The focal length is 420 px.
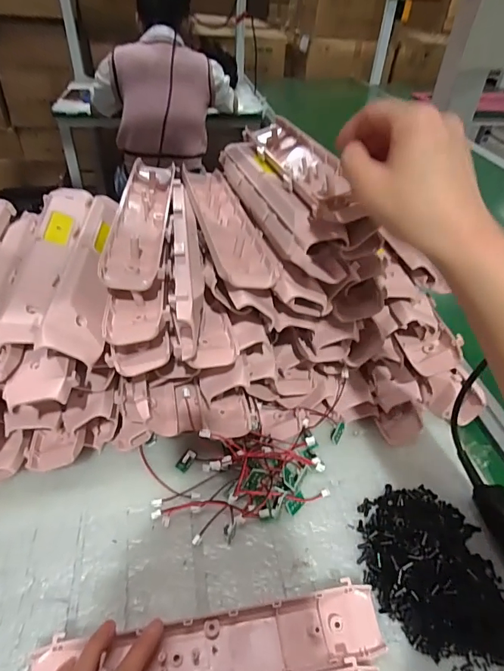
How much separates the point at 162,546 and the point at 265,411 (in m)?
0.20

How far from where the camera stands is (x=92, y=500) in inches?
17.04

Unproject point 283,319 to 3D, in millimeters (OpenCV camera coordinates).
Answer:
(31, -16, 402)

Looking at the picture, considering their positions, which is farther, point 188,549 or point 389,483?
point 389,483

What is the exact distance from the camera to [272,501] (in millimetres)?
425

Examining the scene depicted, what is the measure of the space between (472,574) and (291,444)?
0.21 meters

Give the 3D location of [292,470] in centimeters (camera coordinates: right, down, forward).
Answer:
(4.5, 15.1, 46.2)

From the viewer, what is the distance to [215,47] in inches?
81.74

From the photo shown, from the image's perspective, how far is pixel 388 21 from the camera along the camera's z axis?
2007 mm

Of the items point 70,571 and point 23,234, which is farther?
point 23,234

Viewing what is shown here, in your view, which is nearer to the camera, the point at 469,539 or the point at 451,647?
the point at 451,647

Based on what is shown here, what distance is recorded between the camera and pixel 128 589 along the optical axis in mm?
373

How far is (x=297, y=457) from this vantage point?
0.46 metres

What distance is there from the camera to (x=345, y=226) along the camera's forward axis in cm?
38.2

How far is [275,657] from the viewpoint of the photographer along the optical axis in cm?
33.9

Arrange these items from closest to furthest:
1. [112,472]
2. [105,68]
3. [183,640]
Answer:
[183,640]
[112,472]
[105,68]

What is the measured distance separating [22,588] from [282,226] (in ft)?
1.32

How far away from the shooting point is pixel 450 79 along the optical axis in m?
0.46

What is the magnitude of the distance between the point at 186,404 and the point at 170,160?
1.21 m

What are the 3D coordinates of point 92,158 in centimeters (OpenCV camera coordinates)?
(-66.1, -73.5, 172.0)

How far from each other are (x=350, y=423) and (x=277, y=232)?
0.27 metres

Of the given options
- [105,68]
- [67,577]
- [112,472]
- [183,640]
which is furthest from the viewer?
[105,68]

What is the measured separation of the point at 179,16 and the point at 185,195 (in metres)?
1.25
